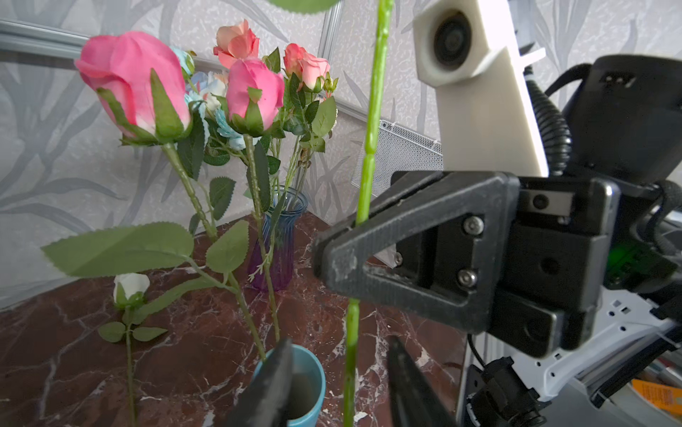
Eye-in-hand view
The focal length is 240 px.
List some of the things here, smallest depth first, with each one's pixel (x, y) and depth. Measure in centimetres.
pink rose: [123, 65], 13.6 cm
pink rose: [254, 73], 20.4 cm
white rose: [215, 86], 33.8 cm
pink rose: [234, 43], 37.7 cm
pink rose: [308, 67], 42.3 cm
white rose: [134, 285], 44.3 cm

